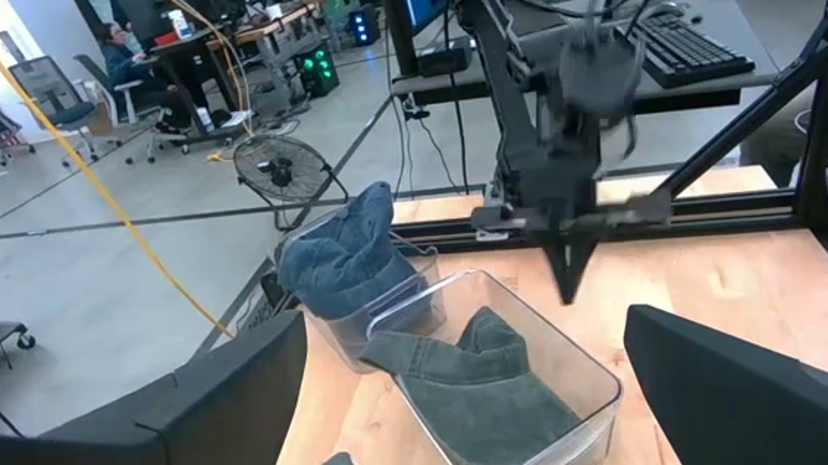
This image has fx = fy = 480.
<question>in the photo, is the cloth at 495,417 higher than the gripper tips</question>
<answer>No.</answer>
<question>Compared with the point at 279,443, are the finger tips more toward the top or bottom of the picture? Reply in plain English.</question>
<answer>The finger tips are closer to the top edge than the point at 279,443.</answer>
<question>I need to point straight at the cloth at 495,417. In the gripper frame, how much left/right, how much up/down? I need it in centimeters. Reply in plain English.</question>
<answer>It's 5.7 centimetres to the right and 22.6 centimetres down.</answer>
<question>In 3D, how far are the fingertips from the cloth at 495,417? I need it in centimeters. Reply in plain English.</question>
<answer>The gap is 33.1 centimetres.</answer>
